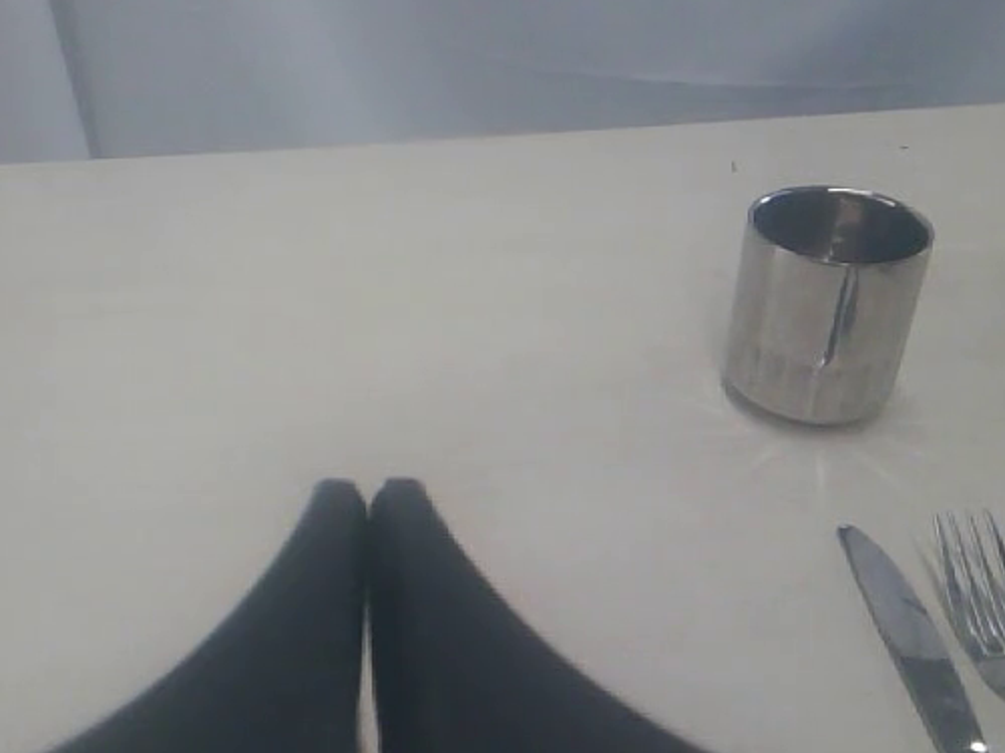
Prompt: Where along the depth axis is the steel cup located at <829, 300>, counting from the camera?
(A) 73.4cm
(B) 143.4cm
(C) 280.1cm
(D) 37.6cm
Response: D

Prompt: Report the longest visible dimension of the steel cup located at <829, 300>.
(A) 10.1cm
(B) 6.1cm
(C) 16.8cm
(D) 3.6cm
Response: A

